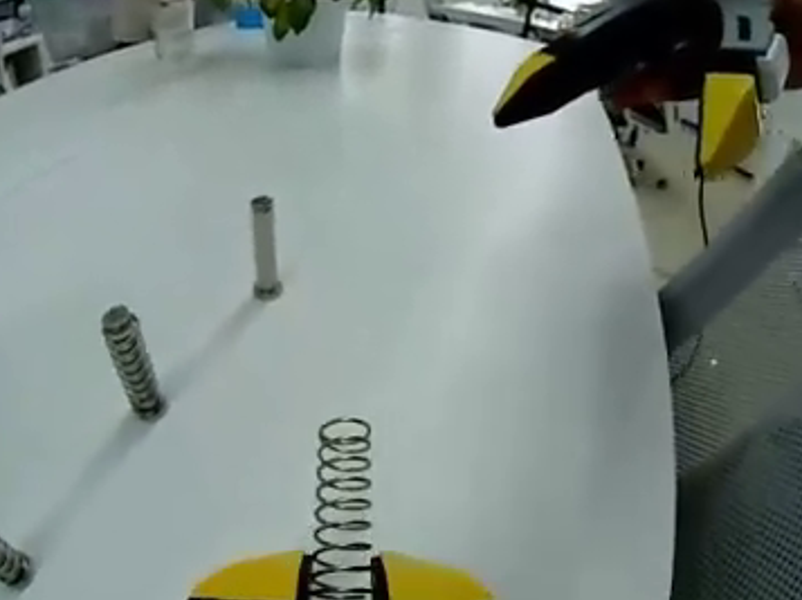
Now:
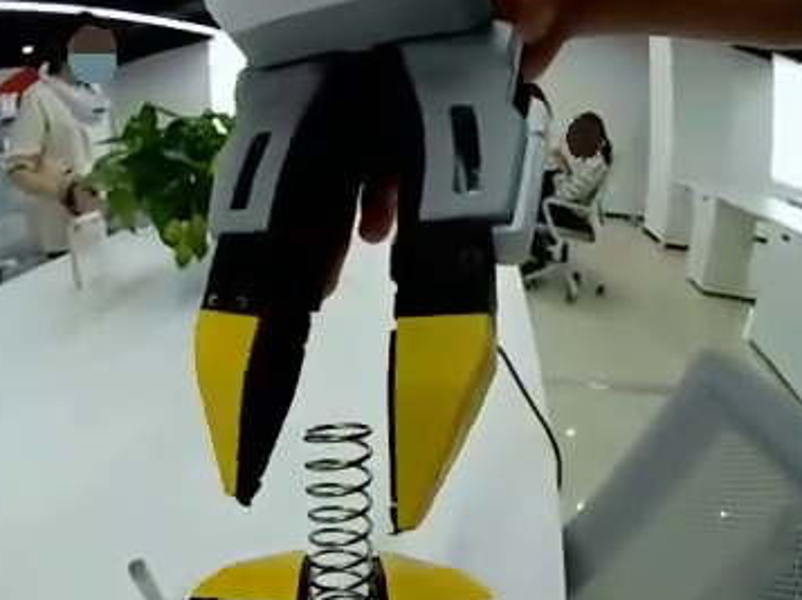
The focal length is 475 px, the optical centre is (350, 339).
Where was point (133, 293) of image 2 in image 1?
[220, 64]
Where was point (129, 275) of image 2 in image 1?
[211, 54]
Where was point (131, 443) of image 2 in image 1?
[227, 160]
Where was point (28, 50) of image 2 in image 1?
out of view
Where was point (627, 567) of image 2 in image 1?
[722, 335]
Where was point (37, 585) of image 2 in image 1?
[112, 269]
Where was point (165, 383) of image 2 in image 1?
[261, 121]
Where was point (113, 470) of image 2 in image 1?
[207, 178]
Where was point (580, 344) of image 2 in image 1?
hidden
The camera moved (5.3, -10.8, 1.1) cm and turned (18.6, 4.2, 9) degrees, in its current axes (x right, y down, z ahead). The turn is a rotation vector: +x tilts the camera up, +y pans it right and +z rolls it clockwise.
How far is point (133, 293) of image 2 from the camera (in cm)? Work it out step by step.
Same point in image 1: (220, 64)
Lens distortion: too large to triangulate
Depth ≈ 82.5 cm
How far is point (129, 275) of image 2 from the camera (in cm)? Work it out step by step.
Same point in image 1: (211, 54)
Lens distortion: too large to triangulate
Depth ≈ 94.1 cm
